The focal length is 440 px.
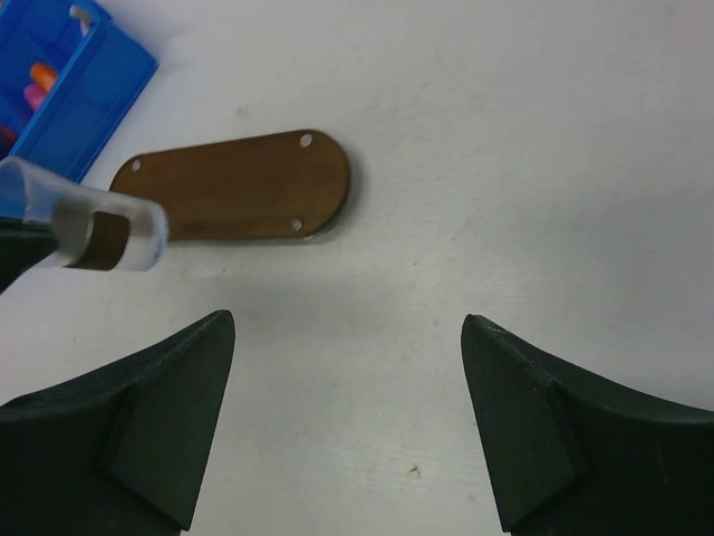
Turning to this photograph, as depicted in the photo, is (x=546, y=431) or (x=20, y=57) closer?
(x=546, y=431)

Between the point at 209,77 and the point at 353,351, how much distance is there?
0.355 meters

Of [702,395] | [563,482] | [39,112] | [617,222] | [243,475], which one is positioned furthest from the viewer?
[39,112]

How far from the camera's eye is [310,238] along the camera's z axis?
41.1 centimetres

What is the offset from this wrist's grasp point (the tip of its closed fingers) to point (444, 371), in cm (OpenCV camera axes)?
(7.3, 6.3, 19.4)

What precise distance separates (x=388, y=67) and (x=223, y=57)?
209 mm

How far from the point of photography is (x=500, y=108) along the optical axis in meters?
0.355

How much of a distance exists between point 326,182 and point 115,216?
0.171 m

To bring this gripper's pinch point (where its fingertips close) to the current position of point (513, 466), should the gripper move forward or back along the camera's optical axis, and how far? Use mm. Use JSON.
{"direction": "back", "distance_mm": 48}

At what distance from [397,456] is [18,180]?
0.343 metres

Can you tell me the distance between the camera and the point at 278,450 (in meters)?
0.394

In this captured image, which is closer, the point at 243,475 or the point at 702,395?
the point at 702,395

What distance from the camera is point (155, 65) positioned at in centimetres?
53.8

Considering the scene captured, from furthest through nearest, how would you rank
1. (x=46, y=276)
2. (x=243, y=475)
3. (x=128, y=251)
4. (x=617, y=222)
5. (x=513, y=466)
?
(x=46, y=276) → (x=243, y=475) → (x=128, y=251) → (x=617, y=222) → (x=513, y=466)

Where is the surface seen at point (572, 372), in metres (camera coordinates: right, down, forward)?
(0.046, 0.022, 0.092)

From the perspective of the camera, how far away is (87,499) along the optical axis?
0.224ft

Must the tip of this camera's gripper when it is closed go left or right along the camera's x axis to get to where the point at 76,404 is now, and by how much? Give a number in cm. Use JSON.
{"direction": "left", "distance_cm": 4.2}

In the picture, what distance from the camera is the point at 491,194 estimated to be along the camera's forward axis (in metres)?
0.348

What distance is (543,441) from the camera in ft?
0.279

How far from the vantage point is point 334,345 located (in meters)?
0.386

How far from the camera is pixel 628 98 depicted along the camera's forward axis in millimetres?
317

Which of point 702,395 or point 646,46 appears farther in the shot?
point 646,46

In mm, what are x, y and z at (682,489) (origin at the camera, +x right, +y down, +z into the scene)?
(41, 28, 54)

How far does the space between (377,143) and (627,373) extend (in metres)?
0.266

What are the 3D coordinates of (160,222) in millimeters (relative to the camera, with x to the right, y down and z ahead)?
(-166, -37, 373)

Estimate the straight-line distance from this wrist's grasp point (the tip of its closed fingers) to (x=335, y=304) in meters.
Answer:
0.242

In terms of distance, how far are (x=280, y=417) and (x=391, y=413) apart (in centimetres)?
10.7
